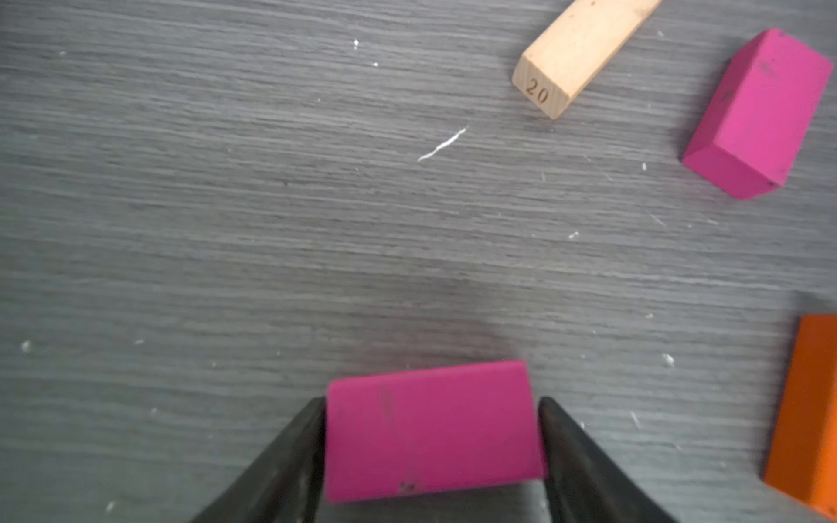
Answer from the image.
[request] Find which of the plain tan wooden bar at (576,49) and the short magenta-painted wooden block at (430,429) is closer to the robot's fingertips.
[reply] short magenta-painted wooden block
